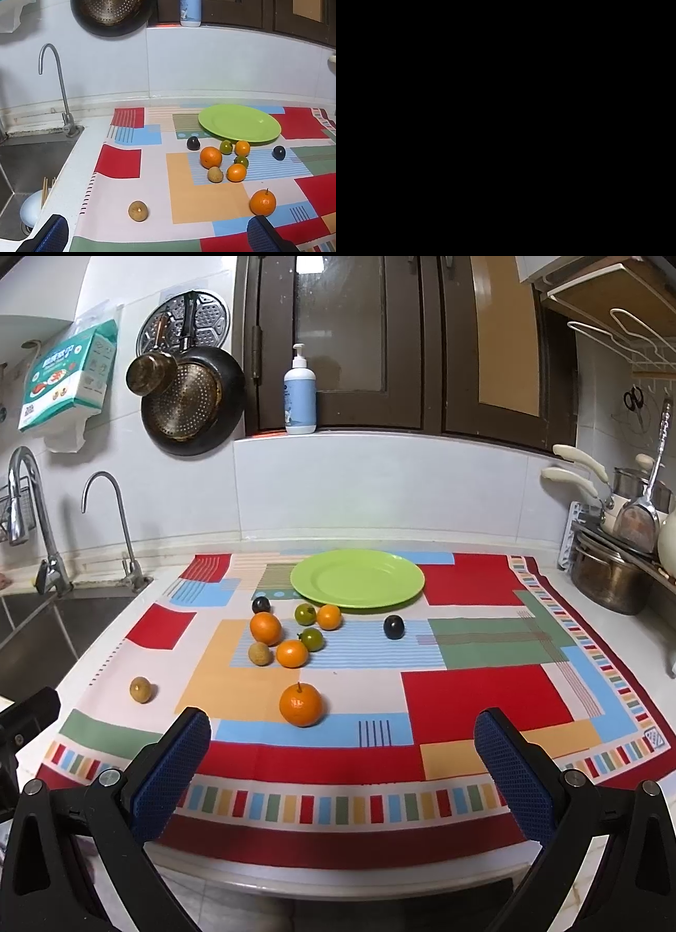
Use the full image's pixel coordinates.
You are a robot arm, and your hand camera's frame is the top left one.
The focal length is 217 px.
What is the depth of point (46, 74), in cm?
56.4
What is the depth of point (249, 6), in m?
0.515
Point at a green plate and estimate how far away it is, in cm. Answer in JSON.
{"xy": [239, 126], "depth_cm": 52.6}
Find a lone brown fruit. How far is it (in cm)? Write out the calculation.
Location: (138, 210)
Opposite edges: (130, 203), (146, 219)
Apparent span = √((146 - 130)² + (219 - 203)²) = 23 px
True span ≈ 3.1 cm
Depth = focal length · true span / apparent span = 217 · 3.1 / 23 = 29.2 cm
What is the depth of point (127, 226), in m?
0.291
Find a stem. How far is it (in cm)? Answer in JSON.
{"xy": [266, 190], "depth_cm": 27.9}
